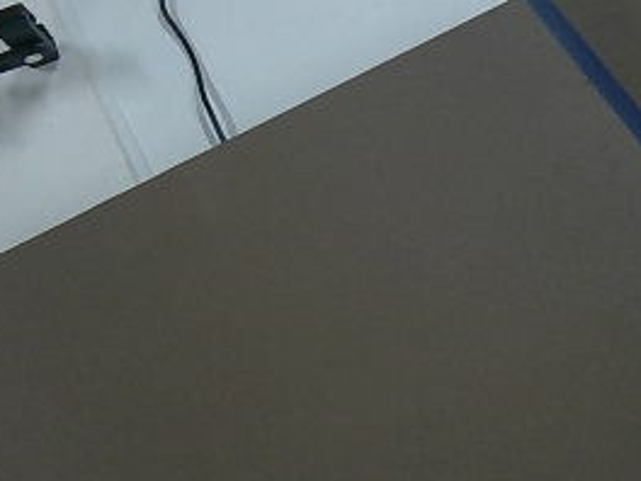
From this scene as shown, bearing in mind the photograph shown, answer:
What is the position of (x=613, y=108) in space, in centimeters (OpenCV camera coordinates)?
(13.5, -6.1, 51.3)

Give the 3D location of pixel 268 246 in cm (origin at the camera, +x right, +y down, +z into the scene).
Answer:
(-2.3, 0.3, 51.0)

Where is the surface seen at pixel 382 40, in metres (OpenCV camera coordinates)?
(0.038, -0.122, 0.686)

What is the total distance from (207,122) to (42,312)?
0.20 m

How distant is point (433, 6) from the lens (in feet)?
2.27

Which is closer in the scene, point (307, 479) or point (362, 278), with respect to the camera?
point (307, 479)

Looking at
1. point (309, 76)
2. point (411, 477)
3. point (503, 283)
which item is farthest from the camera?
point (309, 76)

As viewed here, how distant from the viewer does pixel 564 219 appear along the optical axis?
1.613 feet

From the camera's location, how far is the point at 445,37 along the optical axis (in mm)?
547

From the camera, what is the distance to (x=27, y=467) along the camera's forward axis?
0.48 metres

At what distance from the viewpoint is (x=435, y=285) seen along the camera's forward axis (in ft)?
1.60

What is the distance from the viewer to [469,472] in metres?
0.45

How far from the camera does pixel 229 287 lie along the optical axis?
50.3 centimetres

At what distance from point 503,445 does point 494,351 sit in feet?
0.14

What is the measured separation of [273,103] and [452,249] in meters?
0.22

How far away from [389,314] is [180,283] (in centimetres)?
9.6

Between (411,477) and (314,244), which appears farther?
(314,244)

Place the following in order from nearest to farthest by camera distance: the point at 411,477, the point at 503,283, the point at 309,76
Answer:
the point at 411,477 < the point at 503,283 < the point at 309,76

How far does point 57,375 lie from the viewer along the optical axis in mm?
498

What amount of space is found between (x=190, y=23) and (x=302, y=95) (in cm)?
9.6

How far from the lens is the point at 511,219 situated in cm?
49.6

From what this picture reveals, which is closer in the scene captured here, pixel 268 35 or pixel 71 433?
pixel 71 433

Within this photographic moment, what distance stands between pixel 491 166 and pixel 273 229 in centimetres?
10.3
